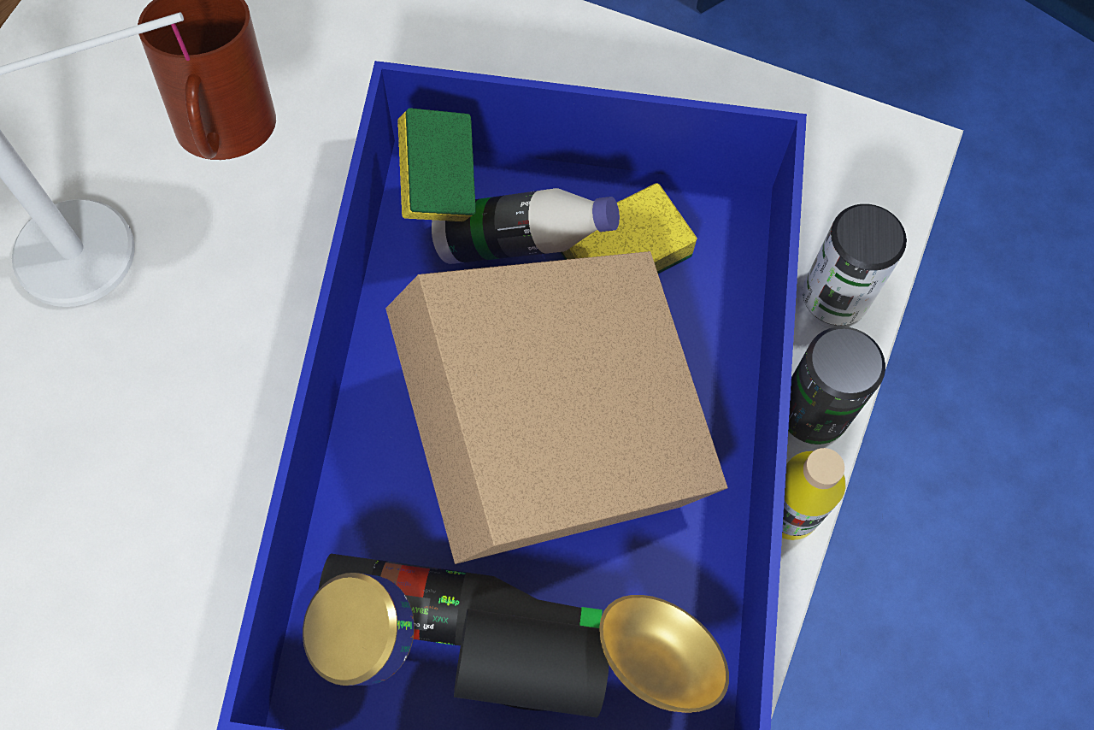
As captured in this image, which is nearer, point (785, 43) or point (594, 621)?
point (594, 621)

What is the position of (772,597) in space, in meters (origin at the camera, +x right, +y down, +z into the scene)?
(0.172, 0.178, 0.889)

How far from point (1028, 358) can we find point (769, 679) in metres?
1.107

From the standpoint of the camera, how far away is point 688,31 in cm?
200.9

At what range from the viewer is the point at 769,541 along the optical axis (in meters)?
0.913

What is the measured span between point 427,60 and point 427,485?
46.6 cm

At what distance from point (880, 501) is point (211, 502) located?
40.29 inches

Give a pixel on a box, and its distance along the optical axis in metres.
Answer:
[550,399], 0.922 metres

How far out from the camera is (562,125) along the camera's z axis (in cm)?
111.5

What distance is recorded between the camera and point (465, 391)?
887 mm

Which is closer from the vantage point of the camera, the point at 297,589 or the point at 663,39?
the point at 297,589

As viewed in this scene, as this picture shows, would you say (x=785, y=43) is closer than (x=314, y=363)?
No

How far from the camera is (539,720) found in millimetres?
963

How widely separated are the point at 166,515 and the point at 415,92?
17.71 inches

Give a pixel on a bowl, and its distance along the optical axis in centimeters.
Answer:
[663,654], 91.3 centimeters

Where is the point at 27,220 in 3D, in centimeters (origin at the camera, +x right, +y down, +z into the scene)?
(-50.9, -14.1, 114.0)

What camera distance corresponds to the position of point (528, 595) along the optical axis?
37.99 inches

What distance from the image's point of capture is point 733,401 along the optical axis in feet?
3.531

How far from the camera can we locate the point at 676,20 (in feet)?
6.621
